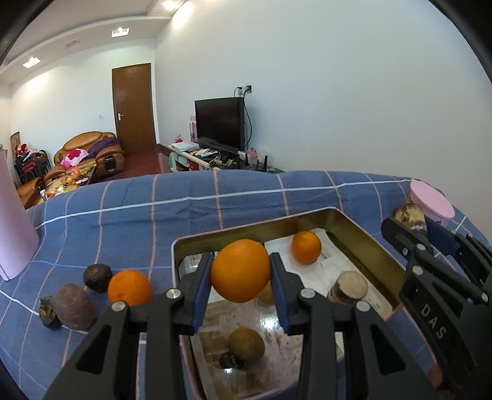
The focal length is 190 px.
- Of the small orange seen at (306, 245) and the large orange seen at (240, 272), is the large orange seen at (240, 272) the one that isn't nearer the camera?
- no
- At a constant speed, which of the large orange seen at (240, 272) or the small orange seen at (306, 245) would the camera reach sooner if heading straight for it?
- the large orange
